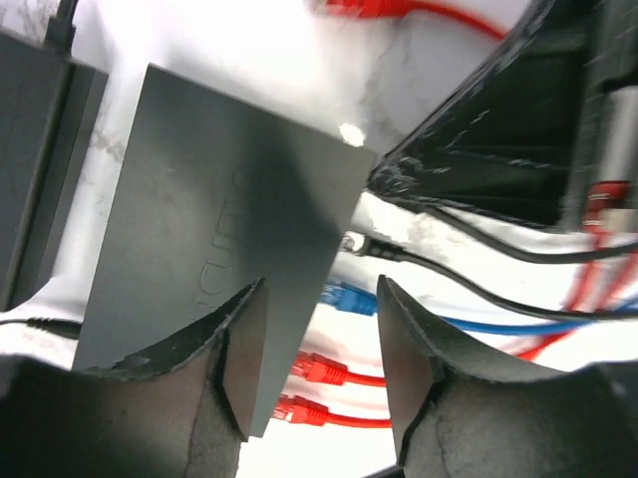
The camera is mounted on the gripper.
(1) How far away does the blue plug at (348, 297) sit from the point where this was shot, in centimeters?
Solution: Approx. 19.9 cm.
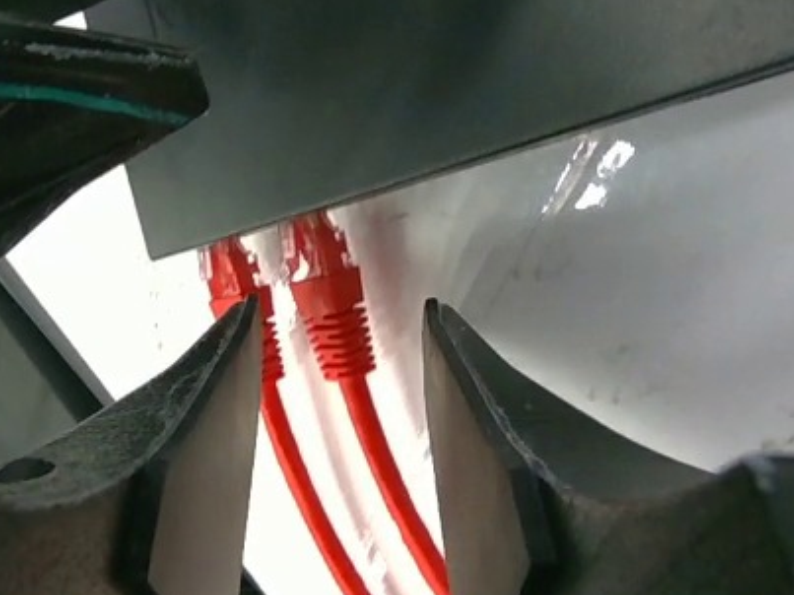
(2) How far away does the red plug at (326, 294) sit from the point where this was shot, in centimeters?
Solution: Approx. 15.2 cm.
